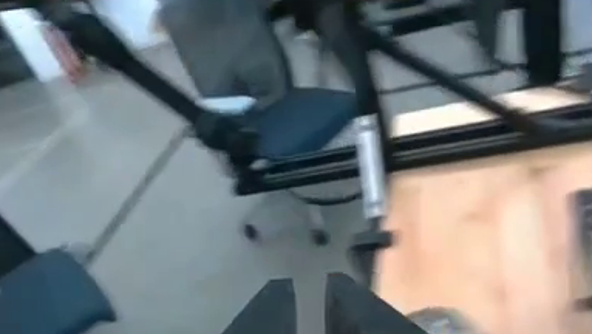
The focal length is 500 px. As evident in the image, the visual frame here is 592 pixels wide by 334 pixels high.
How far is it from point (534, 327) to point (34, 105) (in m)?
5.85

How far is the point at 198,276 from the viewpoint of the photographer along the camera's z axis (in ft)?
7.07

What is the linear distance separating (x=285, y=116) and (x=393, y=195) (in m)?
1.46

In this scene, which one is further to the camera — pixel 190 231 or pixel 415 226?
pixel 190 231

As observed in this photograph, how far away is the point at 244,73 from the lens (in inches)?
89.21

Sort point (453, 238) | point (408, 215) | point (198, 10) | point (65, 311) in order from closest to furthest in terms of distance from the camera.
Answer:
point (453, 238), point (408, 215), point (65, 311), point (198, 10)

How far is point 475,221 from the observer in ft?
2.19

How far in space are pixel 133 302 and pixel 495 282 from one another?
187.8 cm

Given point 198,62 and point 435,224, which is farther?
point 198,62

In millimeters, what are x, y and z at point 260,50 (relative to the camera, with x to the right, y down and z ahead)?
(-167, -528, 2331)

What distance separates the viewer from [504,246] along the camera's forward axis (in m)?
0.62

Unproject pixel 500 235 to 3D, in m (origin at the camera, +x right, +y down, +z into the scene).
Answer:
(0.253, 0.087, 0.634)

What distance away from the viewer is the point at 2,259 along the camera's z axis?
5.806ft

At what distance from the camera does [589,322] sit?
1.630ft

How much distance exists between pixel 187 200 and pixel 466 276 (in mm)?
2310

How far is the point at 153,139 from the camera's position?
368.7 centimetres

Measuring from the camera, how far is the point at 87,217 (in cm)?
299.0

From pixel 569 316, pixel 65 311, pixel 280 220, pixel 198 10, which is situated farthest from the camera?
pixel 280 220

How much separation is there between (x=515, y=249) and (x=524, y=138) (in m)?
0.22

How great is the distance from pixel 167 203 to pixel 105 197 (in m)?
0.60

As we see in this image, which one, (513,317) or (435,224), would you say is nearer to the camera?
(513,317)

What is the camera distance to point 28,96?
19.067 ft

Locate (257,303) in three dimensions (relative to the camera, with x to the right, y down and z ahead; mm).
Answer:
(-7, 24, 85)
